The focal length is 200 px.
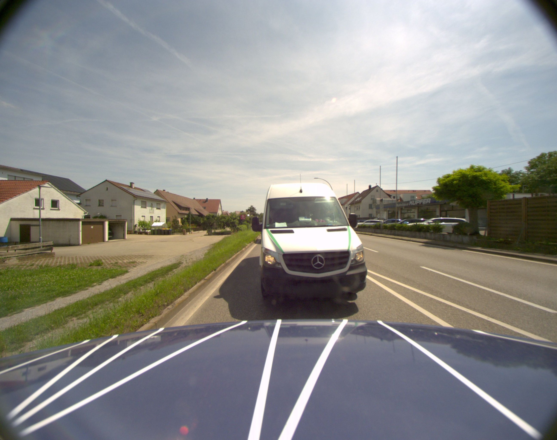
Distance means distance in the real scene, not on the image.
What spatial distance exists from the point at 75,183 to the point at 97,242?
3035cm

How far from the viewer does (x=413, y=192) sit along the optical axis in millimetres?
76818

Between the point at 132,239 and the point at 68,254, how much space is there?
1438 cm

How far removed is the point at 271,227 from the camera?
4.85m

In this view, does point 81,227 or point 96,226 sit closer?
point 81,227

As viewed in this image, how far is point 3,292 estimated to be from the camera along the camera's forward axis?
5.61 m

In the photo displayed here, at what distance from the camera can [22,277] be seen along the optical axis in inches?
273

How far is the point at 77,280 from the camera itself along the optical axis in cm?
684

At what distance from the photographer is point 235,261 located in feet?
25.5

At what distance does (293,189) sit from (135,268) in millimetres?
8622

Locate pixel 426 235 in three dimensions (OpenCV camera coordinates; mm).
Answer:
(10038, 915, 13380)

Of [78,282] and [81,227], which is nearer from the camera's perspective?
[78,282]

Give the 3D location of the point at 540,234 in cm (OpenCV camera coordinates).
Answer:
(983, 46, 738)

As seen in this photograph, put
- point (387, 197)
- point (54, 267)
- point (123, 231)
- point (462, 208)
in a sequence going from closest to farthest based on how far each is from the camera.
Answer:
point (54, 267) → point (462, 208) → point (123, 231) → point (387, 197)

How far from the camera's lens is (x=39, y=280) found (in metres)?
6.80

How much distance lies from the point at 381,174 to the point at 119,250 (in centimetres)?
2525

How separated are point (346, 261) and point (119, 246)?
22372mm

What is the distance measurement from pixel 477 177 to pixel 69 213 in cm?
3743

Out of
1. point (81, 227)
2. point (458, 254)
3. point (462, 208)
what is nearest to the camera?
point (458, 254)

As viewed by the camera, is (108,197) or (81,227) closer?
(81,227)

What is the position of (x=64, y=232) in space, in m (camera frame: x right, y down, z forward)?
(-20.08, 0.98, 18.28)

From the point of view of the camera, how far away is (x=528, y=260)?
262 inches

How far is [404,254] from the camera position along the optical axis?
8.94 m
